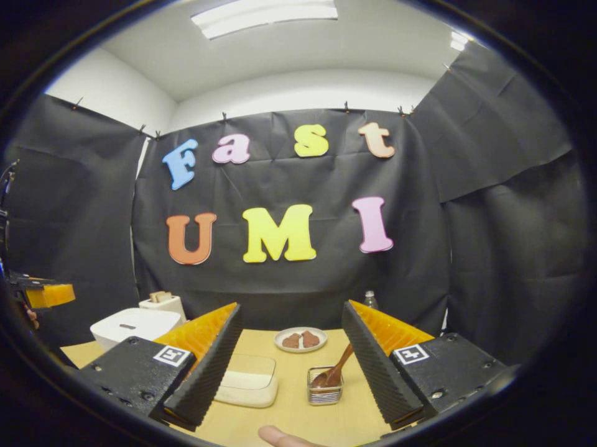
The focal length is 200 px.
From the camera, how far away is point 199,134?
112.9cm

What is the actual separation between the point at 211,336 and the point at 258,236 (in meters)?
0.90

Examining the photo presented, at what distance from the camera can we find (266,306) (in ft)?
2.91

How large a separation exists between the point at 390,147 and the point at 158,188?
1.46m

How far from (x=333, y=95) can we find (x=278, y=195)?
3.803 feet

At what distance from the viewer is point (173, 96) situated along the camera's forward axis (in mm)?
1475

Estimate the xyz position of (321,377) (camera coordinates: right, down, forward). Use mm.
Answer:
(57, 389, 316)

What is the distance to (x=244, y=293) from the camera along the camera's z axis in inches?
35.53

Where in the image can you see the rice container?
[247, 388]

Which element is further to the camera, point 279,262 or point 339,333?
point 279,262

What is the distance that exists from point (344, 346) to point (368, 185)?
33.59 inches

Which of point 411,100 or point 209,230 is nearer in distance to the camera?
point 209,230

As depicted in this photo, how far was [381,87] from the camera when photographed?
4.168 ft

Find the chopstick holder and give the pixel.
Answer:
[323,390]

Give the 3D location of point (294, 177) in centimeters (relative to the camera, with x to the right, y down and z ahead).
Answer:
(-2.0, -27.2, 102.6)

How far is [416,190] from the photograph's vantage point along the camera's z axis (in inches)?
36.98

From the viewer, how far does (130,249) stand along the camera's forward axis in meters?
0.91

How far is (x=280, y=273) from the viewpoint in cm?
92.9

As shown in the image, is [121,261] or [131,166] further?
[131,166]
